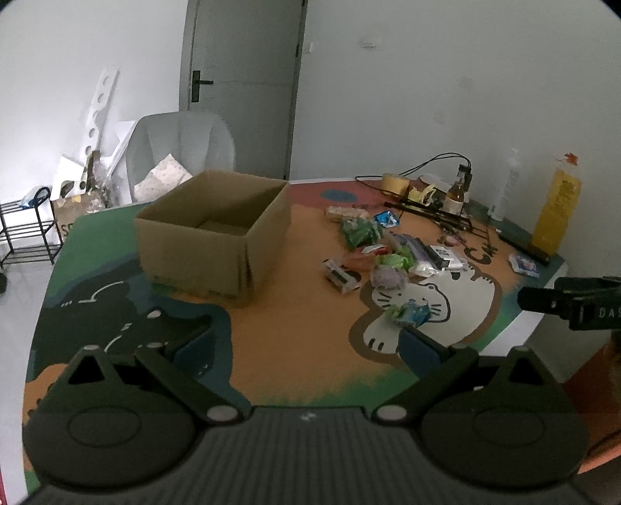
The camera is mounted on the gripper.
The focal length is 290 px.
ok so pixel (240, 281) and pixel (519, 295), which one is further away from the camera in this shot
Tell me briefly. Answer: I'd go with pixel (240, 281).
From the camera, how far is the blue-green packet @ (410, 313)? Tell me briefly. Answer: 13.2 inches, roughly.
distance from camera to pixel (350, 269)? Tell me briefly. Answer: Roughly 17.4 inches from the viewpoint.
Tell which is farther away: pixel (470, 230) or pixel (321, 405). Tell me briefly. Answer: Pixel (470, 230), it's more distant.
Pixel (536, 305) vs pixel (333, 112): is the first one farther from the camera? Yes or no? Answer: No
Between pixel (536, 305) and the blue-green packet @ (410, 313), what's the distance? Tell me briefly. Answer: Estimated: 6.9 inches.
